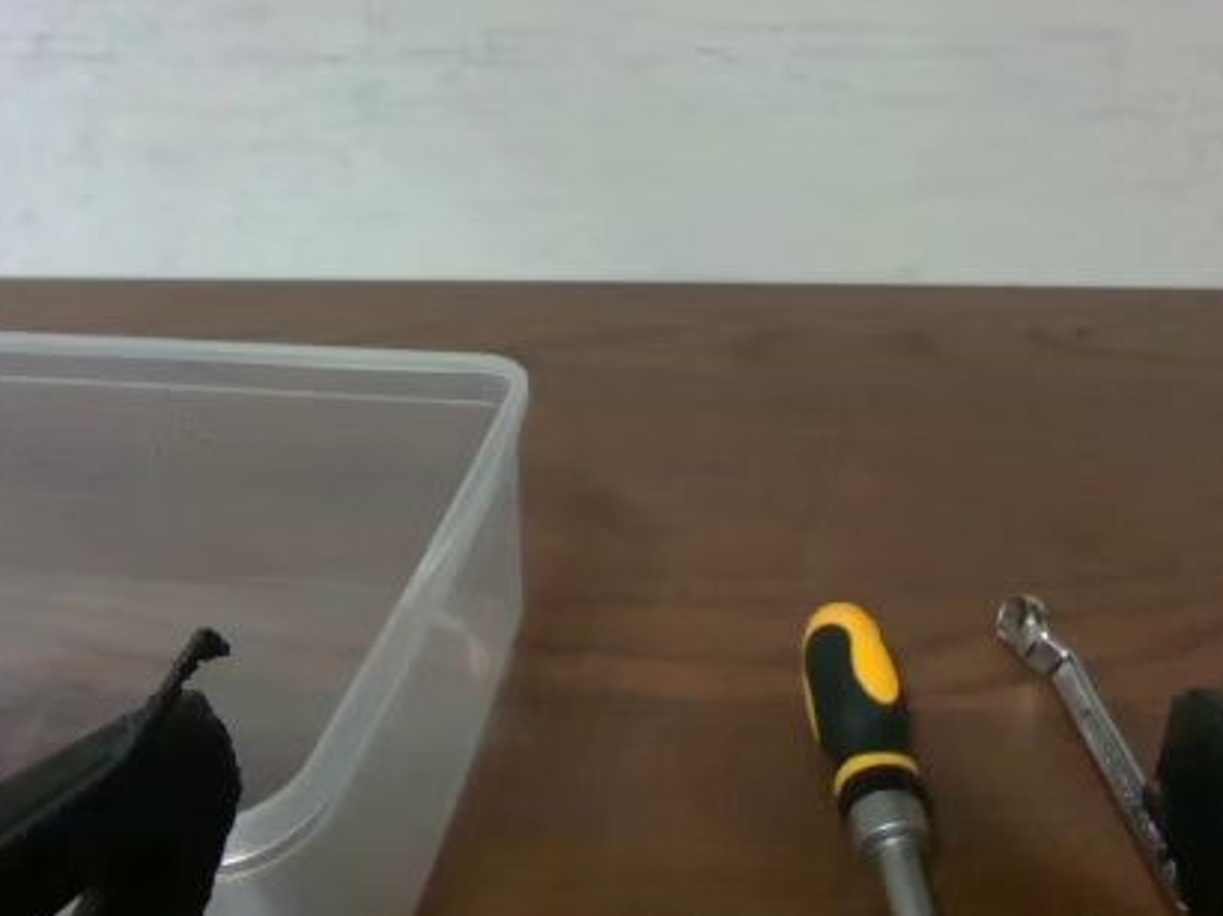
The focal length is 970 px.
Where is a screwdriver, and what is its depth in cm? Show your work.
Location: (851, 678)
Edges: (836, 791), (917, 771)
Size in pixels = √((917 − 836)² + (791 − 771)²) = 83 px
Actual size ≈ 2.3 cm
Distance = focal length × actual size ÷ size in pixels = 970 × 2.3 ÷ 83 = 26.9 cm
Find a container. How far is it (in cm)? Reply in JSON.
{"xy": [34, 499], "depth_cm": 33.8}
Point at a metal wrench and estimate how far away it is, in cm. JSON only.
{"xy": [1024, 631], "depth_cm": 33.8}
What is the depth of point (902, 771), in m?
0.267
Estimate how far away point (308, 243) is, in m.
0.621
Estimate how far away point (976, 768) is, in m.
0.297
